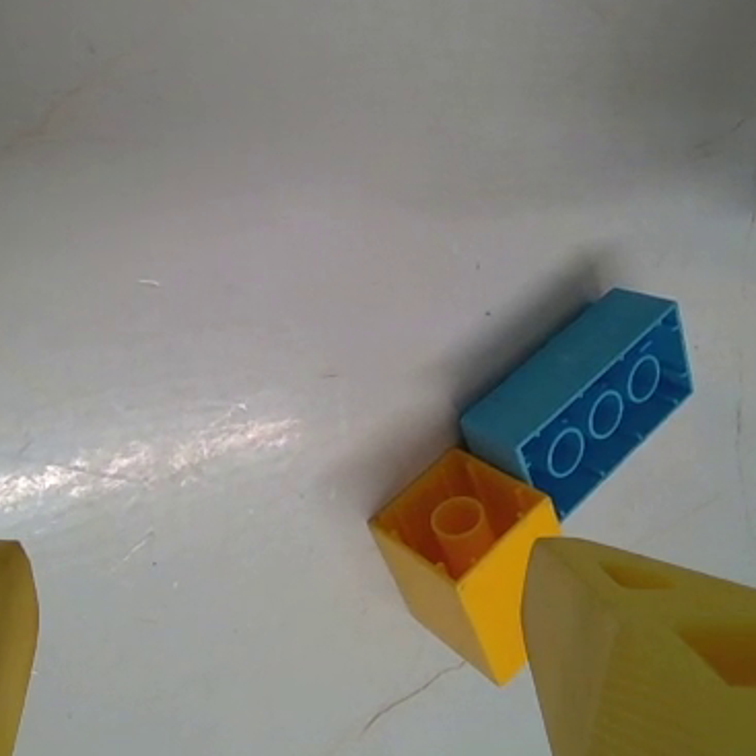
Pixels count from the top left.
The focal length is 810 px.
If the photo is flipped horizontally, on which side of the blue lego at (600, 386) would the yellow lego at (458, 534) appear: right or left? right
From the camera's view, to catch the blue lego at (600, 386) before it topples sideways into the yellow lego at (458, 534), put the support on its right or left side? left
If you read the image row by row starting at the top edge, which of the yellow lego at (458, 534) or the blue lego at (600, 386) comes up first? the blue lego
